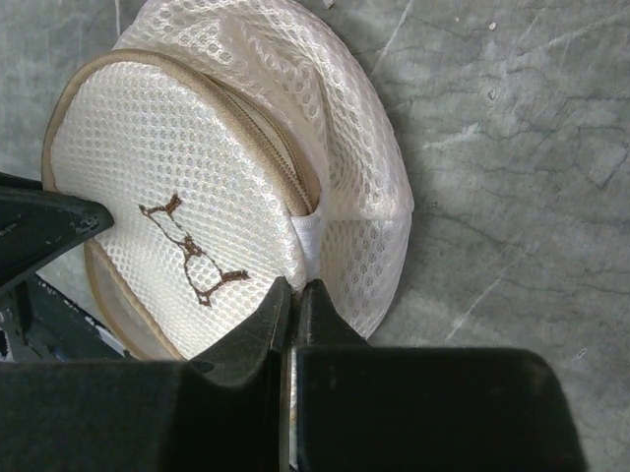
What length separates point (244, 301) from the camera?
168mm

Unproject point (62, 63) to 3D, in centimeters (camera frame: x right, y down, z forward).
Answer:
(-14.2, -9.7, 24.0)

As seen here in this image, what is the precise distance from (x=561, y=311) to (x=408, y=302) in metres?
0.05

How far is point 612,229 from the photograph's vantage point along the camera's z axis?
0.385ft

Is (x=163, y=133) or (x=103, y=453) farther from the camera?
(x=163, y=133)

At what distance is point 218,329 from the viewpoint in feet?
0.61

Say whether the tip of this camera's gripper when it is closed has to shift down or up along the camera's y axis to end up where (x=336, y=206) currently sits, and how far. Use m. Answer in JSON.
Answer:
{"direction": "up", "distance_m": 0.028}

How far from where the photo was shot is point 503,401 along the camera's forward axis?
3.1 cm

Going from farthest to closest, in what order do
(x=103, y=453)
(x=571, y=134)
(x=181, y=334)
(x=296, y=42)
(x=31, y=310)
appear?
(x=31, y=310), (x=181, y=334), (x=296, y=42), (x=571, y=134), (x=103, y=453)

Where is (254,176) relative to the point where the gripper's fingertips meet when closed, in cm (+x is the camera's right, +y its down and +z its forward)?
(-1.4, -3.6, -1.9)

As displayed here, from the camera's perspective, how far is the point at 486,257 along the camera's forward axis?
0.457 feet

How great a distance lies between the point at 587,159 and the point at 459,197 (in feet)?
0.12

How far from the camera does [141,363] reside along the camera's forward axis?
1.34 inches

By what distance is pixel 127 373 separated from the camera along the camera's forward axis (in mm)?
33

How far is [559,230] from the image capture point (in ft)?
0.41

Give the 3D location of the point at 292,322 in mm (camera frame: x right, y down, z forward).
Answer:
(-6, 23, 112)

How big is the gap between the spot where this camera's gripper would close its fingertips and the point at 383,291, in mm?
28

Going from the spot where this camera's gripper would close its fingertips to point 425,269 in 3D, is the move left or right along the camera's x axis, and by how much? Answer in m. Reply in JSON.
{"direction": "right", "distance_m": 0.044}

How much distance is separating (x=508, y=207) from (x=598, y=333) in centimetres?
4.6

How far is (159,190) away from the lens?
176mm

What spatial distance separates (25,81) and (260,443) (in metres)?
0.30

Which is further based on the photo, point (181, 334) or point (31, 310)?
point (31, 310)

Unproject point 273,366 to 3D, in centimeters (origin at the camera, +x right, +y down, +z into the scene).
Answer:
(-0.7, 2.3, 7.6)

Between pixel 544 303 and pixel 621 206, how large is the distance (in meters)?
0.04

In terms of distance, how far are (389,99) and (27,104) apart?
25.3 cm

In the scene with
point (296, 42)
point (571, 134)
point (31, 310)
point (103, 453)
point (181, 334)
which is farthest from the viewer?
point (31, 310)

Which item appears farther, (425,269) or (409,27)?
(425,269)
